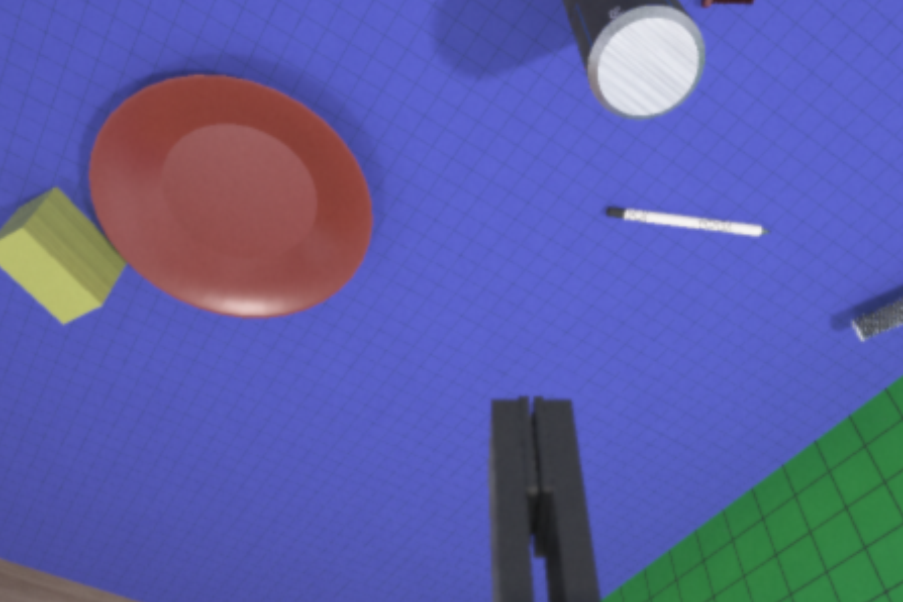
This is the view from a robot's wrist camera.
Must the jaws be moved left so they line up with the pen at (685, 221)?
no

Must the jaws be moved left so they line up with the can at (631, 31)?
no

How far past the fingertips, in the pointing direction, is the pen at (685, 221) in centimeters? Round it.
approximately 37 cm

